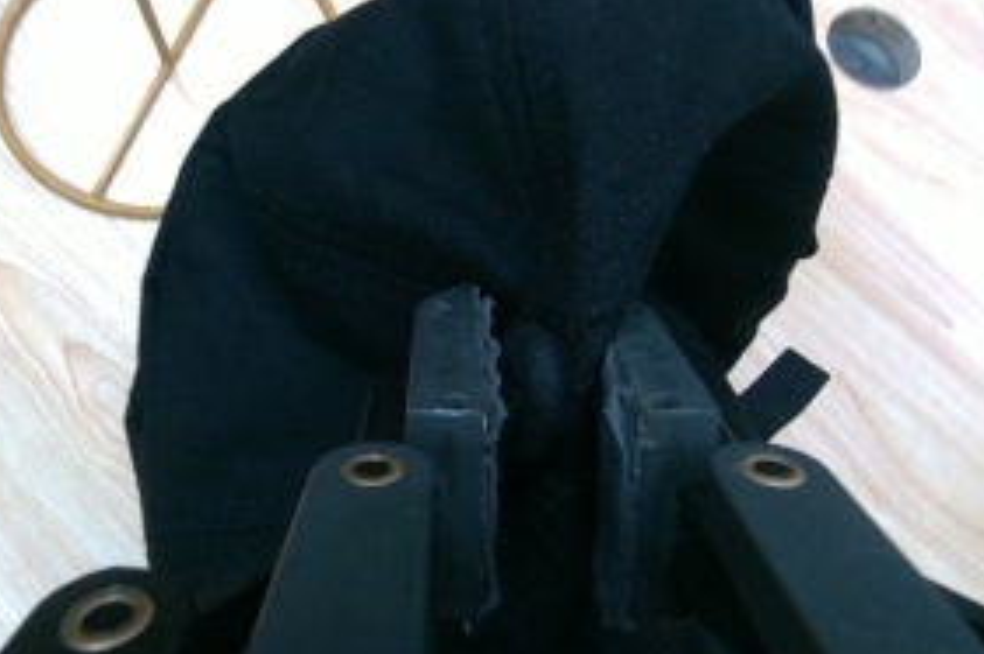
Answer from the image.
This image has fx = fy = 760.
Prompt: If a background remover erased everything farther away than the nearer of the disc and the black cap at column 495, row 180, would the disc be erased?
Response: Yes.

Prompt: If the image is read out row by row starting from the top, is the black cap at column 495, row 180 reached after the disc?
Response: Yes.

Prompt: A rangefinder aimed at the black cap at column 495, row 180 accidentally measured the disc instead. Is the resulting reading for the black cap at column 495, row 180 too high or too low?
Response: Too high.

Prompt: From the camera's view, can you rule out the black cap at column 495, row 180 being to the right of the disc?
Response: Yes.

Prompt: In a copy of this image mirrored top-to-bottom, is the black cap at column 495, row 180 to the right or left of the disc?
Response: Left.

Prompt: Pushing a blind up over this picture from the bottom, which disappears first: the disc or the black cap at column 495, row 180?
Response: The black cap.

